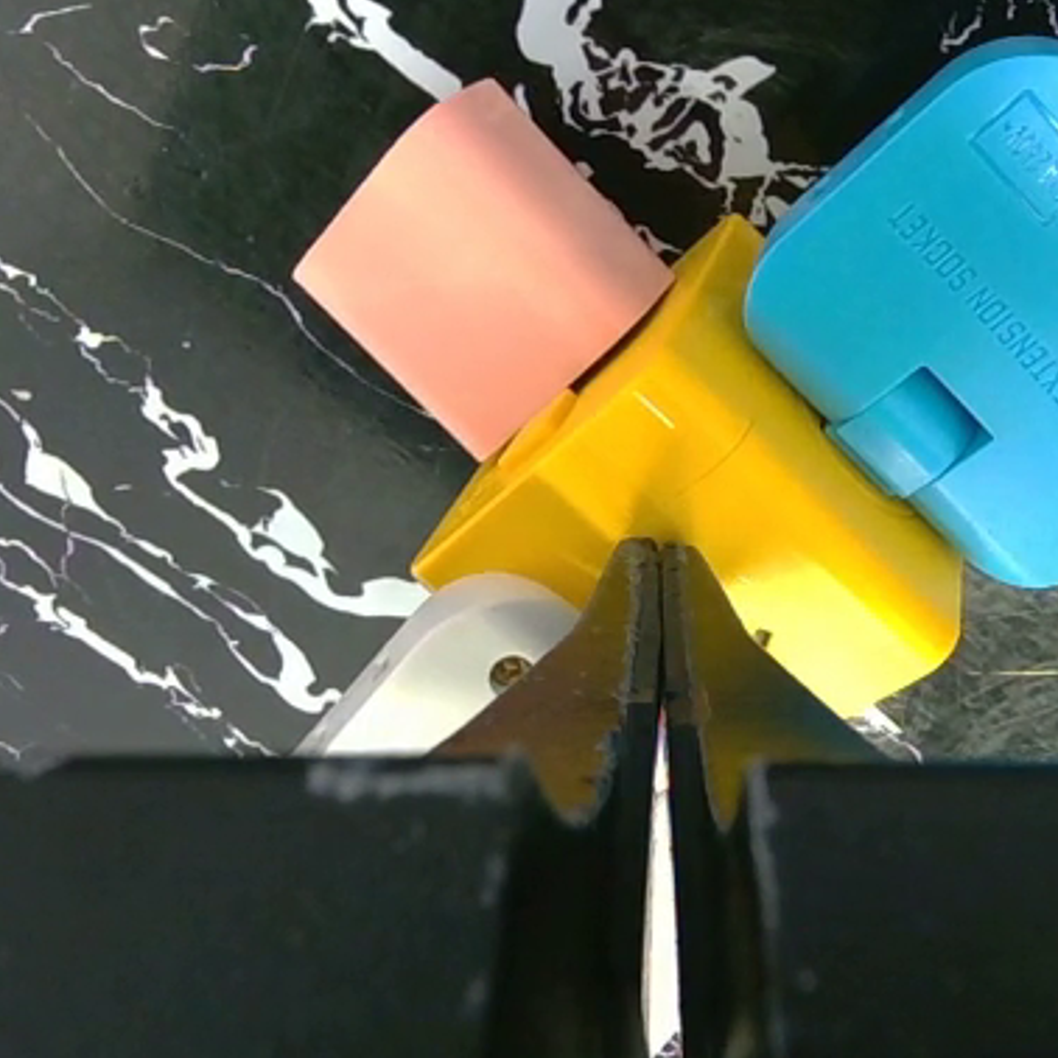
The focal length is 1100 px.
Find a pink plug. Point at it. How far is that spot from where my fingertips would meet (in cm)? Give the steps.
Where the fingertips would meet: at (661, 571), depth ≈ 14.9 cm
Pink plug: at (482, 261), depth ≈ 15.8 cm
Ahead = object depth − fingertip depth = 15.8 − 14.9 = 0.9 cm
Right of the fingertips ≈ -2.6 cm
Down from the fingertips ≈ -4.3 cm
Total distance = √(ahead² + right² + down²) = √(0.9² + (-2.6)² + (-4.3)²) = 5.1 cm
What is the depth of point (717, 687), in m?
0.10
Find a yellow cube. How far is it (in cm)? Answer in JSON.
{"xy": [720, 485], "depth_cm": 14.2}
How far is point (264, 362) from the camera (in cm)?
22.6
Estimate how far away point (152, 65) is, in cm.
19.7
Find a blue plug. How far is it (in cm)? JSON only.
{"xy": [1042, 306], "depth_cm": 13.5}
